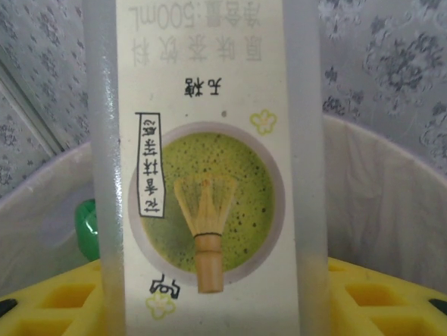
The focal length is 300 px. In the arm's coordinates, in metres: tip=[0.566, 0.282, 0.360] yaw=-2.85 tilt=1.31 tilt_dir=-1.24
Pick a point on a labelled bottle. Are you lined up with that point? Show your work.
Labelled bottle: at (203, 162)
Spot straight below the gripper: (223, 267)
Error right in the picture: about 0.003 m
Error up in the picture: about -0.004 m
Picture right, in the arm's axes = (cos(yaw), sin(yaw)) = (cos(-2.85), sin(-2.85)) = (-0.958, -0.287)
Picture up, in the arm's axes = (-sin(yaw), cos(yaw)) = (0.287, -0.958)
Move = error right * picture right + error up * picture up = 0.003 * (-0.958, -0.287) + (-0.004) * (0.287, -0.958) = (-0.004, 0.003) m
Goal = tip + move = (0.566, 0.282) + (-0.004, 0.003) = (0.562, 0.285) m
Distance to move = sqrt((-0.004)^2 + 0.003^2) = 0.005 m
Lined up (within 0.02 m)? 0.005 < 0.02, so yes
